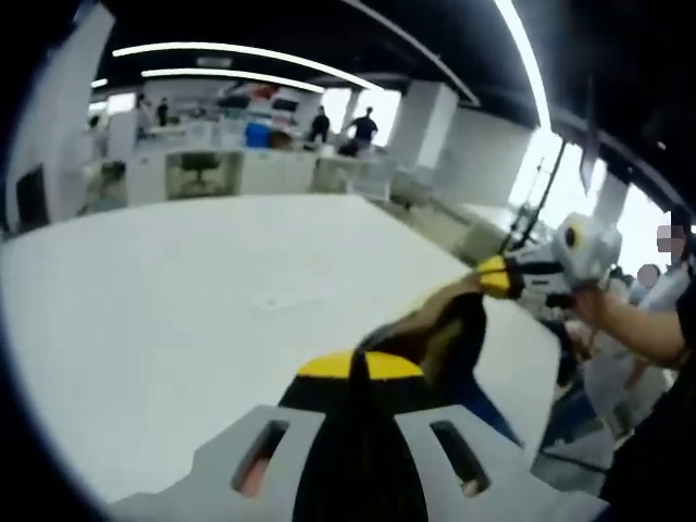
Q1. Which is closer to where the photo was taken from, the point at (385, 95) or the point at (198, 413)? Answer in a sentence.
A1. In this photo, of the point at (385, 95) and the point at (198, 413), the one closer to the camera is the point at (198, 413).

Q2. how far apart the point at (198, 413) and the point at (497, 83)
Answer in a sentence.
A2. The point at (198, 413) and the point at (497, 83) are 492 centimetres apart.

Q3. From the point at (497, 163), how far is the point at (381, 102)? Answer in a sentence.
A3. The distance separating the point at (497, 163) and the point at (381, 102) is roughly 362 centimetres.

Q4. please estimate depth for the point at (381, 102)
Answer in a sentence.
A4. Judging by eye, the point at (381, 102) is 547 centimetres from the camera.

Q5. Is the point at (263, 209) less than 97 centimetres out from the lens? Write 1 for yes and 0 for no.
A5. 1

